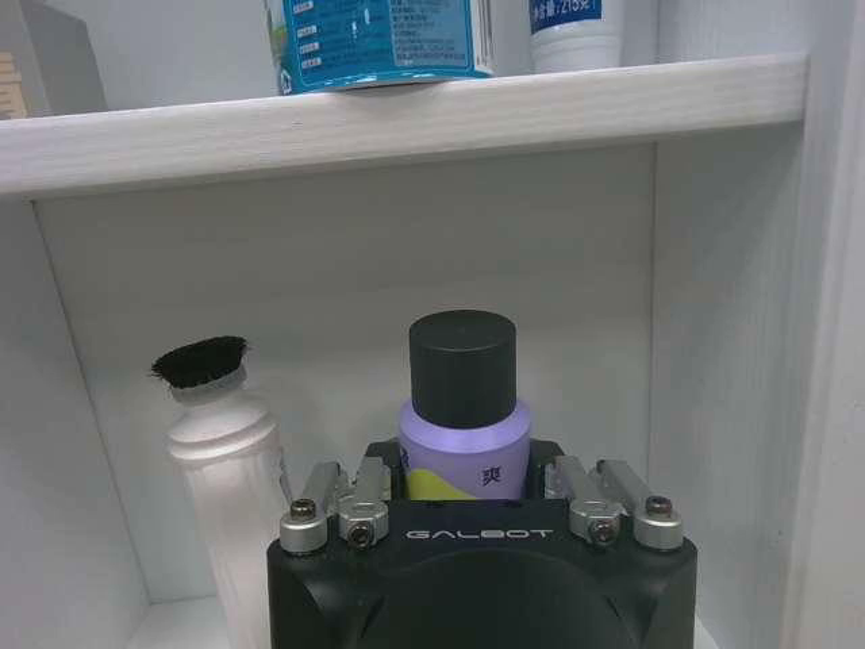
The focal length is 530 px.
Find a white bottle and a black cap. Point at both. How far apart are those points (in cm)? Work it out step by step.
White bottle: at (575, 33), depth ≈ 18.5 cm
Black cap: at (196, 364), depth ≈ 18.7 cm
Offset in the image plane ≈ 17.7 cm
Depth offset = 18.7 - 18.5 = 0.2 cm
Distance = √(offset in the image plane² + depth offset²) = √(17.7² + 0.2²) = 17.7 cm
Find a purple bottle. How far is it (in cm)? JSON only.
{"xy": [464, 422], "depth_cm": 16.0}
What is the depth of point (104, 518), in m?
0.241
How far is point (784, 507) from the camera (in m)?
0.164
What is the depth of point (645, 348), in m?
0.258
